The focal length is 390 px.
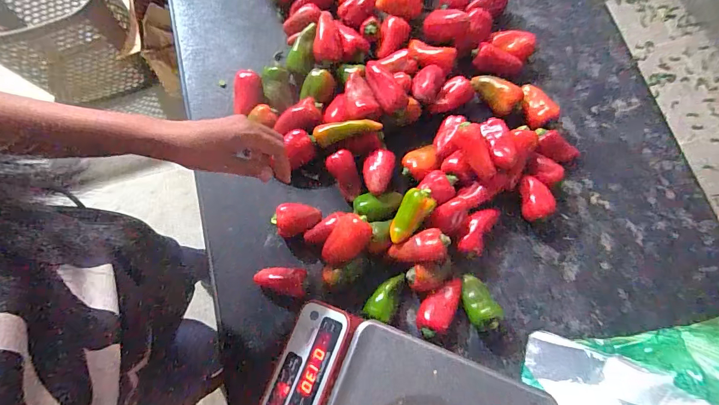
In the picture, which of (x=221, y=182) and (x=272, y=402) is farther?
(x=221, y=182)

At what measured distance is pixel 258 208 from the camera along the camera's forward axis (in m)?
0.57

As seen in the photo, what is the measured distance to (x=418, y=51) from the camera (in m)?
0.62

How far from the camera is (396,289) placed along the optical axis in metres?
0.53

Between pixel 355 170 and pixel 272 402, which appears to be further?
pixel 355 170

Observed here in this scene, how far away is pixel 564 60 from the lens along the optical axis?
64.6 centimetres

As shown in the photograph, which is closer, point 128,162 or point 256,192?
point 256,192

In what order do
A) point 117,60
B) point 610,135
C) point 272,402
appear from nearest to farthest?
1. point 272,402
2. point 610,135
3. point 117,60

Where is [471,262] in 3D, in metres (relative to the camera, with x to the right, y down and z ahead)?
(0.157, 0.084, 0.541)

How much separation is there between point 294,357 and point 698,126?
1641mm

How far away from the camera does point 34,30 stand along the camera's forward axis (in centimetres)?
114.7

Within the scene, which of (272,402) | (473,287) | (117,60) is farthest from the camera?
(117,60)

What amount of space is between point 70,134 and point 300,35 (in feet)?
1.23

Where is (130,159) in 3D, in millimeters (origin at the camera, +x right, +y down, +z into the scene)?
(-765, -143, 1290)

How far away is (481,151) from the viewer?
53.3 centimetres

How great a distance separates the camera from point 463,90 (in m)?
0.60

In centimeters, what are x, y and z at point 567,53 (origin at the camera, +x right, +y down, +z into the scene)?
(34.8, -25.0, 64.9)

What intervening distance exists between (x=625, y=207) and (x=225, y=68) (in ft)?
2.18

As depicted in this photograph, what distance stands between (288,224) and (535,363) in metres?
0.38

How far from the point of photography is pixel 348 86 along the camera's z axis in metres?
0.58

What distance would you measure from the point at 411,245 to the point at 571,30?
1.563ft

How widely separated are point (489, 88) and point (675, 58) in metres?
1.33

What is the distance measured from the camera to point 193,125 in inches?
15.96
